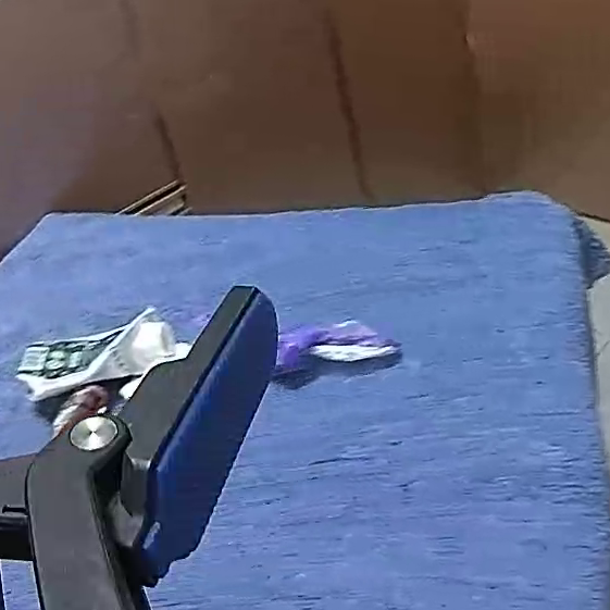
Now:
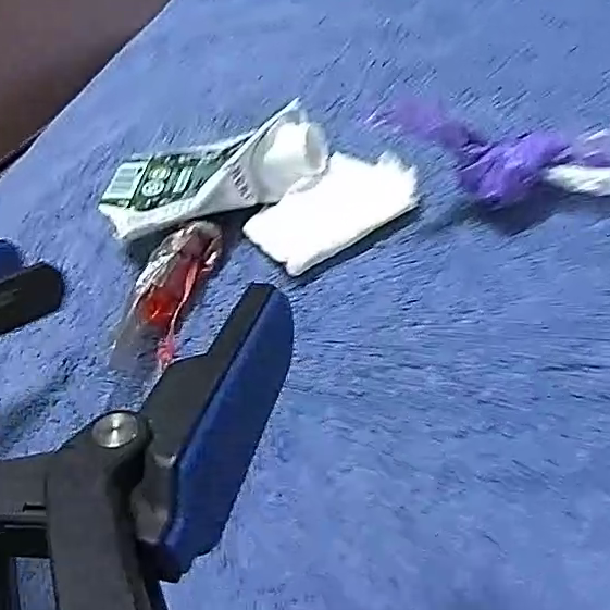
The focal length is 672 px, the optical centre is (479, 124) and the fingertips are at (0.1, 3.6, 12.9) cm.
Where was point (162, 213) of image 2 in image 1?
[64, 380]
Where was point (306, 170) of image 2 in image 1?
[161, 352]
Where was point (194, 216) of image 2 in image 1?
[87, 382]
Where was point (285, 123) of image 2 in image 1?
[145, 321]
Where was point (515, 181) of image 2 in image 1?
[293, 355]
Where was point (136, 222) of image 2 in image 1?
[46, 386]
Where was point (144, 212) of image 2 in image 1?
[50, 380]
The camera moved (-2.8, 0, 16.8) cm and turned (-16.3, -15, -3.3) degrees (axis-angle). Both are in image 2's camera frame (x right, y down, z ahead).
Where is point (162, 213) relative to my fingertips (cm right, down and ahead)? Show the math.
Same point in image 1: (64, 380)
Lens distortion: too large to triangulate
Depth by eye ≈ 29.6 cm
Right of the camera ≈ -15.3 cm
Down from the camera ≈ 4.3 cm
Offset = (right, down, depth) − fingertips = (-15.3, 4.3, 29.6) − (0.1, 3.6, 12.9) = (-15.4, 0.7, 16.7) cm
Between the fingers? no
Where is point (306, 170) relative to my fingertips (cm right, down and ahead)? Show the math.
Same point in image 1: (161, 352)
Lens distortion: too large to triangulate
Depth by eye ≈ 30.9 cm
Right of the camera ≈ -8.2 cm
Down from the camera ≈ 2.1 cm
Offset = (right, down, depth) − fingertips = (-8.2, 2.1, 30.9) − (0.1, 3.6, 12.9) = (-8.3, -1.5, 18.0) cm
Between the fingers? no
